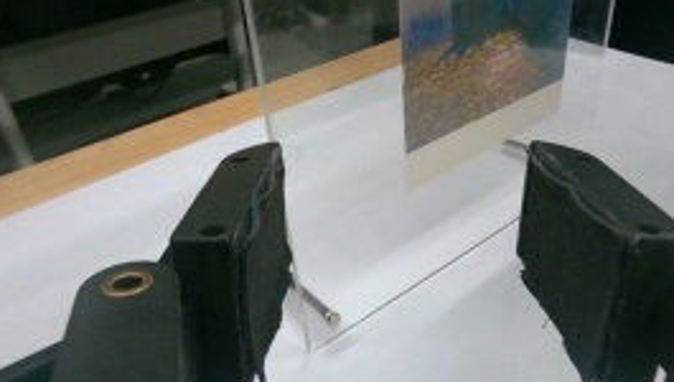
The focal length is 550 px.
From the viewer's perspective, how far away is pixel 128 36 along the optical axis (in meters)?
1.787

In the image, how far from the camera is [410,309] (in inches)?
11.48

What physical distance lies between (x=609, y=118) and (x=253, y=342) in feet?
1.526

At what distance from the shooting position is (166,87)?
2.227 metres

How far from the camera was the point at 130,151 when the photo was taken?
493mm

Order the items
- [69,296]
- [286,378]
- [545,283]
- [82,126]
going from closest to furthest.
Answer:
[545,283]
[286,378]
[69,296]
[82,126]

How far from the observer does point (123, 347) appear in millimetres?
63

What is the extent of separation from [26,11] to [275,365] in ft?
5.702

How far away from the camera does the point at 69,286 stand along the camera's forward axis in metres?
0.325

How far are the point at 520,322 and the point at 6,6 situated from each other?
1.784 metres

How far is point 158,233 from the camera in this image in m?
0.363

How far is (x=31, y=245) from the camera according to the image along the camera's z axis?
0.359 m

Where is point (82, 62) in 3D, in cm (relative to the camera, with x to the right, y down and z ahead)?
(-76.7, -38.8, 172.0)

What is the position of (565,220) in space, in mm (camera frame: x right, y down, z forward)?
(38, 5, 90)

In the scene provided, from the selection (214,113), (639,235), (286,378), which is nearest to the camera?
(639,235)

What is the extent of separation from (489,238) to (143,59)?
173.9cm

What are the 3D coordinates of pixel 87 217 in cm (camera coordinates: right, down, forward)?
(-16.8, 1.8, 38.1)

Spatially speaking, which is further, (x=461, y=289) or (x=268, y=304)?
(x=461, y=289)

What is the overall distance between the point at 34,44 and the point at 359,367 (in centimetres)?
167.6

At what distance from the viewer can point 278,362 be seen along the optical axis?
0.269m

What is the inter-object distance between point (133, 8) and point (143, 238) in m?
1.648

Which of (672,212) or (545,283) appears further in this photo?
(672,212)

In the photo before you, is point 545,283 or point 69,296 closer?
point 545,283
